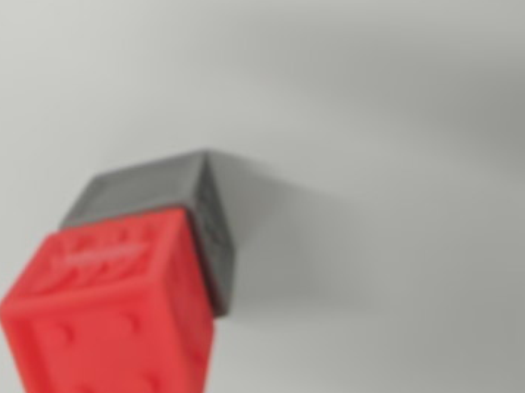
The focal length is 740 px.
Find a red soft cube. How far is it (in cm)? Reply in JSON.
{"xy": [108, 326], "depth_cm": 23.5}
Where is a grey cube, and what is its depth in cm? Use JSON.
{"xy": [180, 181], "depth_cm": 29.9}
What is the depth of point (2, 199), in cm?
33.9
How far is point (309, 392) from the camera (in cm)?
36.2
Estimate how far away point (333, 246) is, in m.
0.342
